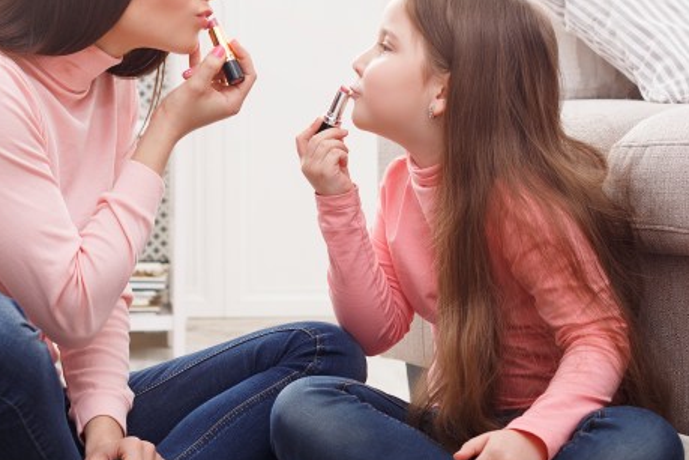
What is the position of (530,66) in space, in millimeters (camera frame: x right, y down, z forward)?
(201, -176, 1686)

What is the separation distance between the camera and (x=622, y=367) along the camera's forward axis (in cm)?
157

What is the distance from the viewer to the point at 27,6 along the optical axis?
5.10ft

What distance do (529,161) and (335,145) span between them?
0.20m

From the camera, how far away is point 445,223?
5.33 ft

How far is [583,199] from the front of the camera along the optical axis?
1629 millimetres

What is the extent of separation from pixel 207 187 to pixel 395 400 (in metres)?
1.90

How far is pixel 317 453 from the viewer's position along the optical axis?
1545 mm

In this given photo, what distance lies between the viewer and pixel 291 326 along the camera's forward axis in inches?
67.5

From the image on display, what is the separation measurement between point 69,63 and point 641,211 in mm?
622

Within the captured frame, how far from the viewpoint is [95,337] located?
5.22 ft

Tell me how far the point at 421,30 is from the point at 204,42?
3.56ft

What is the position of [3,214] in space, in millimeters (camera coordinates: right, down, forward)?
(-315, -15, 1430)

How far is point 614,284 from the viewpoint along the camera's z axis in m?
1.63

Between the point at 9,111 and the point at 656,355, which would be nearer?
the point at 9,111

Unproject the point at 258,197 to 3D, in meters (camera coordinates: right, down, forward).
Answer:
(-0.19, -0.07, 3.52)

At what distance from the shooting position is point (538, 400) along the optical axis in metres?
1.53

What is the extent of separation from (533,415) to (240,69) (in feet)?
1.52

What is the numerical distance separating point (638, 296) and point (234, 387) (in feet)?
1.47
